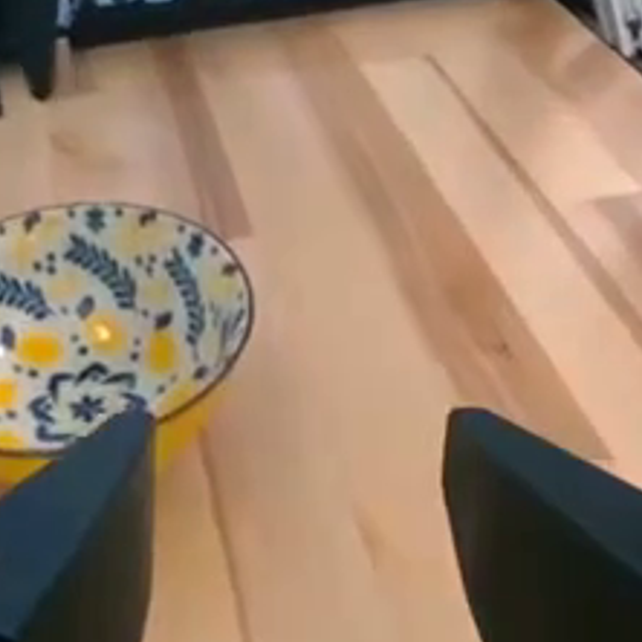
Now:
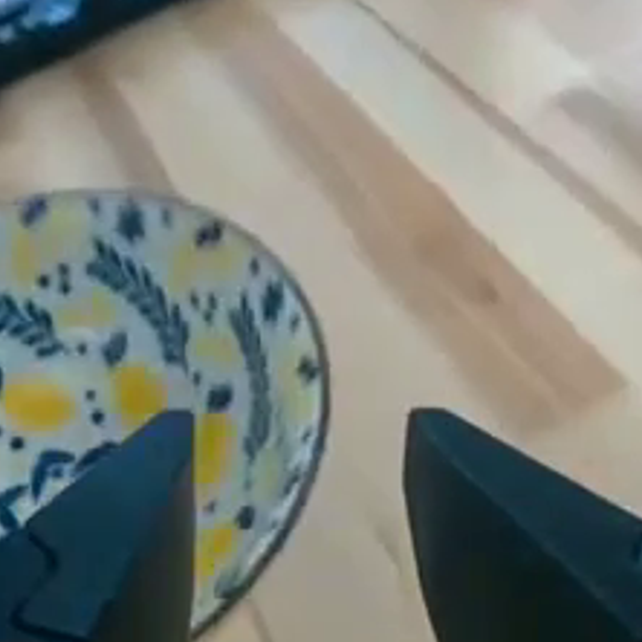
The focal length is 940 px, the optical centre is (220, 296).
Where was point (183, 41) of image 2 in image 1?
[267, 54]
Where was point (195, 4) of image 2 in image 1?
[286, 25]
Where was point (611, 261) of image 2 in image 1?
[617, 349]
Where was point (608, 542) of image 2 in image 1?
on the gripper
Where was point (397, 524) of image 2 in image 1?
[377, 518]
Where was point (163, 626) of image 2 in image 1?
on the gripper
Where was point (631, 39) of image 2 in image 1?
out of view
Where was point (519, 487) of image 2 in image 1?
on the gripper
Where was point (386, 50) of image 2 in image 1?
[454, 115]
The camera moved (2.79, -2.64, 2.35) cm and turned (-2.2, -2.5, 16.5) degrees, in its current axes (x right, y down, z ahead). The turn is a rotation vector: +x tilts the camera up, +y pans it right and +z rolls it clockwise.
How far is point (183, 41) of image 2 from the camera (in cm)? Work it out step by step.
Same point in image 1: (267, 54)
Lens distortion: small
Corrected for the turn = (267, 54) rotated by (2.2, 2.5, -16.5) degrees = (232, 6)
Disparity in x = 232 − 183 = 49 px
Pixels from centre = 232 − 220 = 12 px
Depth = (focal length × move right − pixels from centre × move ahead) / disparity = (940 × 2.79 − 12 × 2.35) / 49 = (2622.6 − 28.2) / 49 = 2594.4 / 49 = 52.9 cm
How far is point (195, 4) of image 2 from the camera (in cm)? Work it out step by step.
Same point in image 1: (286, 25)
Lens distortion: small
Corrected for the turn = (286, 25) rotated by (2.2, 2.5, -16.5) degrees = (242, -28)
Disparity in x = 242 − 195 = 47 px
Pixels from centre = 242 − 220 = 22 px
Depth = (focal length × move right − pixels from centre × move ahead) / disparity = (940 × 2.79 − 22 × 2.35) / 47 = (2622.6 − 51.7) / 47 = 2570.9 / 47 = 54.7 cm
